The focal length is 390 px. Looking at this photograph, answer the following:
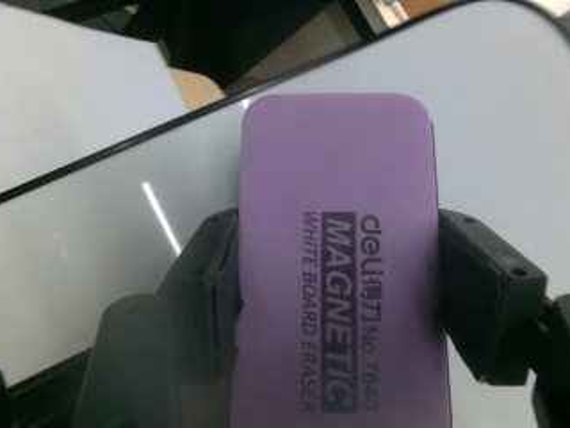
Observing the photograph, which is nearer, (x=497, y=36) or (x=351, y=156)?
(x=351, y=156)

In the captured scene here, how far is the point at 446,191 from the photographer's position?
128 mm

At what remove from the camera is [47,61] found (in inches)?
10.85

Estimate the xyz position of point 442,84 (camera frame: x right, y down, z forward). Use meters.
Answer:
(0.057, -0.046, 0.136)

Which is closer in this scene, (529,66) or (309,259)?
(309,259)

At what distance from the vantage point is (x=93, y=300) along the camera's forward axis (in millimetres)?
116

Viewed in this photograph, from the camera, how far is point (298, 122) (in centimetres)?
9.0

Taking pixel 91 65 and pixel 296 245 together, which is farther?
pixel 91 65

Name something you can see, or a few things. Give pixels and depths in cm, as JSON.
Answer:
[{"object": "purple magnetic whiteboard eraser", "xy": [339, 241], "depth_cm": 8.6}, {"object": "board", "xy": [538, 134], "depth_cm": 13.5}]

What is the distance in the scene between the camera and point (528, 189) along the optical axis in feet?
0.43

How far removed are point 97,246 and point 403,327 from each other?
0.300ft

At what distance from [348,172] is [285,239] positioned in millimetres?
21

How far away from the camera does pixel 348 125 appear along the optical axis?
90 millimetres

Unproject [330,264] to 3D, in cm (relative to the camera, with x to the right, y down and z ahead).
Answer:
(1.0, 1.1, 8.5)

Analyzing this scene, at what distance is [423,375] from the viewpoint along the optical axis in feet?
0.26

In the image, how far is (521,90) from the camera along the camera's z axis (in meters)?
0.14

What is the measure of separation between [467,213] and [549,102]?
0.183 feet
